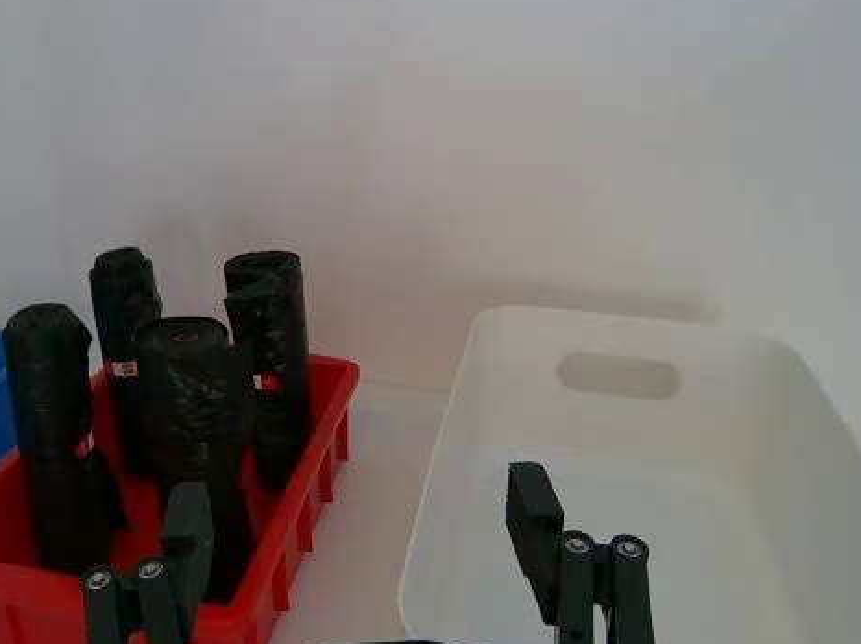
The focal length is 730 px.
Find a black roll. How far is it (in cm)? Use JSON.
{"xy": [265, 285], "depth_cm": 42.6}
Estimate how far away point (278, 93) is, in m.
0.558
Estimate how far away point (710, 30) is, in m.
0.458
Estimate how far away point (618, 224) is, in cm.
52.1
